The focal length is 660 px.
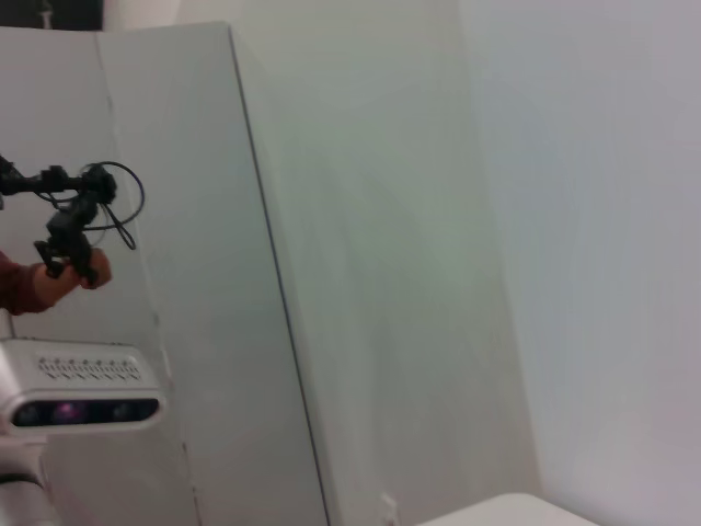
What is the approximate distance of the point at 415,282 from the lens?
1.20 meters

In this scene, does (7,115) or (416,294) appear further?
(7,115)

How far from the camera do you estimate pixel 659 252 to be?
1.685ft

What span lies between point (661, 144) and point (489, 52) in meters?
0.22

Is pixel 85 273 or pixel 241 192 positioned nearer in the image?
pixel 85 273

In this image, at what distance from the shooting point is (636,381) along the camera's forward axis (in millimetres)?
558

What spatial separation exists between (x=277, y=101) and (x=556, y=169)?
1129mm

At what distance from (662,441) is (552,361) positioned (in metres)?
0.13

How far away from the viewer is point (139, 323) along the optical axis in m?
1.71

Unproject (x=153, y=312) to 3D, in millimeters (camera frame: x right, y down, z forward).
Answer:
(-526, 125, 1716)

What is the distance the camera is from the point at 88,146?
170.1 cm

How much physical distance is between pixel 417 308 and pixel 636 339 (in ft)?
2.18

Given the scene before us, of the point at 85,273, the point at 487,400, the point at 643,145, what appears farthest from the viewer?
the point at 85,273

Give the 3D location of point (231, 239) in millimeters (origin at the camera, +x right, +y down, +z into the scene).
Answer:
(-338, -67, 1776)

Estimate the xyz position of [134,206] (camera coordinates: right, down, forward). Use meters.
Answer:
(-0.577, -0.150, 1.720)

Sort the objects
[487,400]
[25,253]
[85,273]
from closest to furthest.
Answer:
[487,400] < [85,273] < [25,253]

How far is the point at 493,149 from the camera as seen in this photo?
67.4cm

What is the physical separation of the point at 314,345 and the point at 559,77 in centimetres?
118.8

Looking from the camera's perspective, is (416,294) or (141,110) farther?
(141,110)

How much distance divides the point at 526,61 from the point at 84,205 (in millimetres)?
965

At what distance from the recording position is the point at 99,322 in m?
1.68

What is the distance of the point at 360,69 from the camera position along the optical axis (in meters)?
1.26

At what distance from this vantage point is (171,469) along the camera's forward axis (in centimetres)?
172.3
